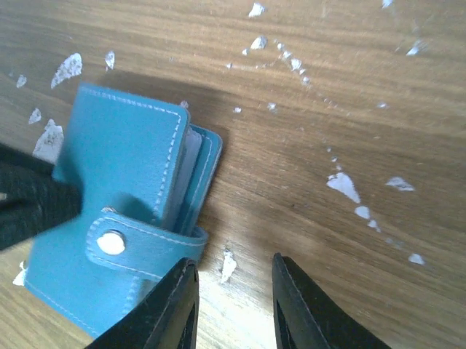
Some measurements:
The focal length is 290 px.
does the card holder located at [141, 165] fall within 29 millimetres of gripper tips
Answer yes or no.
No
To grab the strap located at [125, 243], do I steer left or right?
Left
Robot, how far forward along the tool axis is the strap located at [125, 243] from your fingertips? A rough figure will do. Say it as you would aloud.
Twelve millimetres
